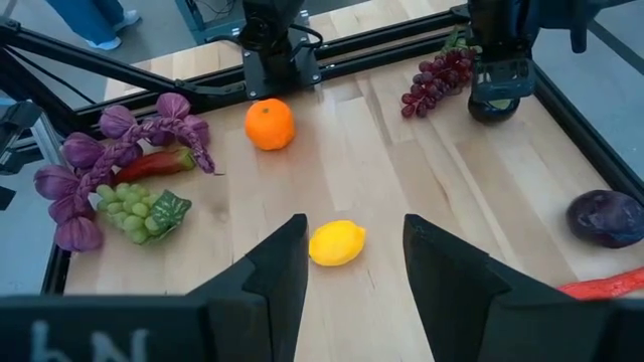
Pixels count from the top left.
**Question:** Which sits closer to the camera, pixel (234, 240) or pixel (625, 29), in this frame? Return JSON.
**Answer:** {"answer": "pixel (234, 240)"}

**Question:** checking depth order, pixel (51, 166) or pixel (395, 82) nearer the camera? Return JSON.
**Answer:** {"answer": "pixel (51, 166)"}

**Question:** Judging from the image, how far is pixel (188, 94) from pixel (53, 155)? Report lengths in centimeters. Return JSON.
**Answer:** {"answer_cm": 21.2}

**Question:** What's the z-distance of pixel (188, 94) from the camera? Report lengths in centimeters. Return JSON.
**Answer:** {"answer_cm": 53.0}

